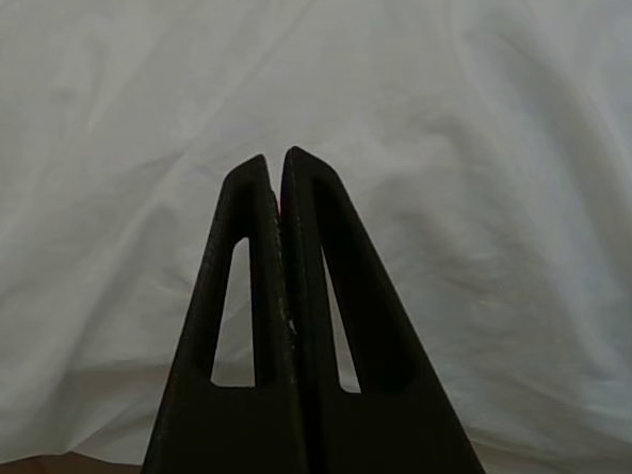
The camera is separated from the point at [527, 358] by 326 mm.
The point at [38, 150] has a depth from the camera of 313 mm.
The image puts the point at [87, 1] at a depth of 333 mm.
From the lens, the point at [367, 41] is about 296 mm away.
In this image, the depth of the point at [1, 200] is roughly 314 mm.
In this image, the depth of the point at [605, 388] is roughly 323 mm.
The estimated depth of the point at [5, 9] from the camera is 331 mm.
